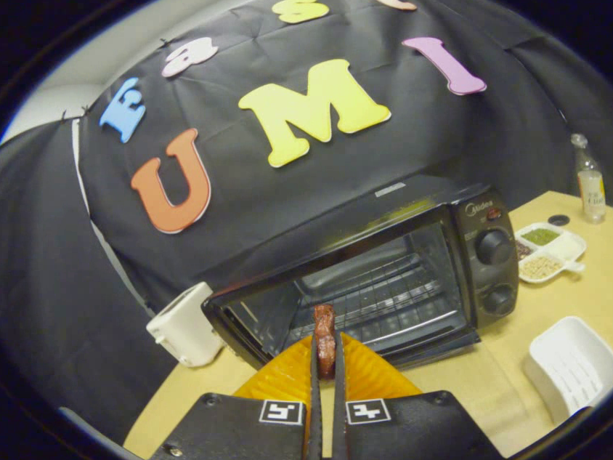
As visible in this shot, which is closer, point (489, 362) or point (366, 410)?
point (366, 410)

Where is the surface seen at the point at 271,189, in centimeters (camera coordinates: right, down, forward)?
(-9.0, -11.9, 59.3)

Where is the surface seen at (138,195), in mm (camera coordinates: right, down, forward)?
(-585, -153, 666)

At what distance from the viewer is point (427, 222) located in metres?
0.177

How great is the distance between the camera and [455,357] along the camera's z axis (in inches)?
7.86

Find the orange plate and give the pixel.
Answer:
(286, 376)

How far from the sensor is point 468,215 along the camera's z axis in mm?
160

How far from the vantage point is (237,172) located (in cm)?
60.2

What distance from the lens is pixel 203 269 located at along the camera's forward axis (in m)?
0.659

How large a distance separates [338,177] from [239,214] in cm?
27.7

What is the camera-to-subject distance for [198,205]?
63.3cm

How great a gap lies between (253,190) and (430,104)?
0.538m

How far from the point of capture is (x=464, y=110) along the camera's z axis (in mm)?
459

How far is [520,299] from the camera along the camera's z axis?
0.212m

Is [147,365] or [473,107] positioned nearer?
[473,107]

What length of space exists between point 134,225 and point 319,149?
0.679 m

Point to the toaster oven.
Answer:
(379, 284)

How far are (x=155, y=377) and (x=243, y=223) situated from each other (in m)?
0.681

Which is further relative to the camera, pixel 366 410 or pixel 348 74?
pixel 348 74
